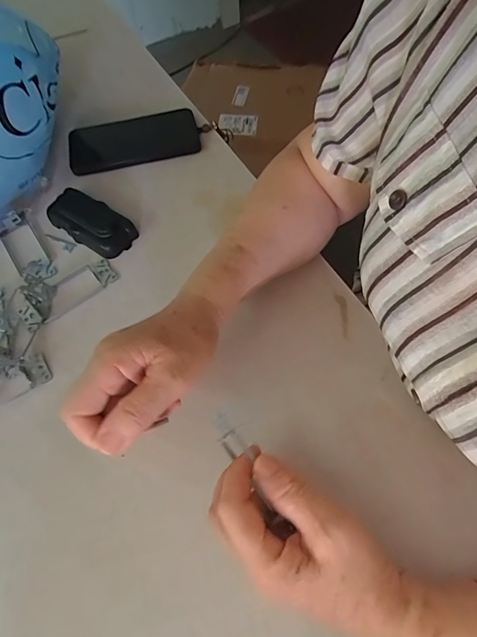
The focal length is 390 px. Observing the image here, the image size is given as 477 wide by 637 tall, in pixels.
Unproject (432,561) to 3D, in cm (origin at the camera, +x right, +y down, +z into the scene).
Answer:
(15.0, 18.8, 30.6)

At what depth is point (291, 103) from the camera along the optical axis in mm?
1092

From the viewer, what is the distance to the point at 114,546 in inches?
12.71

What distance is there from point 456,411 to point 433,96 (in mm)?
191

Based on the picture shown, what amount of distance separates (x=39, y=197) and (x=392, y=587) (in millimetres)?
524

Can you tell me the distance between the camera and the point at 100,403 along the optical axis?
270mm

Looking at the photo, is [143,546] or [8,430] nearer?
[143,546]

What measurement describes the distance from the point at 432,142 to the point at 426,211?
4.1cm

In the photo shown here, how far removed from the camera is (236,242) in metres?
0.351

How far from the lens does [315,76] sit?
1112mm

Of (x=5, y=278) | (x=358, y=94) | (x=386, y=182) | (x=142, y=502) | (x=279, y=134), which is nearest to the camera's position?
(x=386, y=182)

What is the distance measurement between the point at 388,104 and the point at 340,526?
281 mm

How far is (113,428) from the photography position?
260mm

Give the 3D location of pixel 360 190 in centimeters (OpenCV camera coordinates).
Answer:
(12.0, -12.6, 38.6)

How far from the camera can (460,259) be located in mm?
238

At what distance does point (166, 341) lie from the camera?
0.900ft

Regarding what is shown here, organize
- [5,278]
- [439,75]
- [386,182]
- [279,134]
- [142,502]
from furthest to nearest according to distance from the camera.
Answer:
[279,134] > [5,278] > [142,502] > [386,182] > [439,75]

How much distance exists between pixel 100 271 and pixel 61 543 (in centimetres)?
26.0

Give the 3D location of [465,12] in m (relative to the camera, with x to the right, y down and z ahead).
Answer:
(0.123, -0.166, 0.210)

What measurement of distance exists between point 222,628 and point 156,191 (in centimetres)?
43.7

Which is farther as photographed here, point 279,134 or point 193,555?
point 279,134

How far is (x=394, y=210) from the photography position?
26.5 centimetres
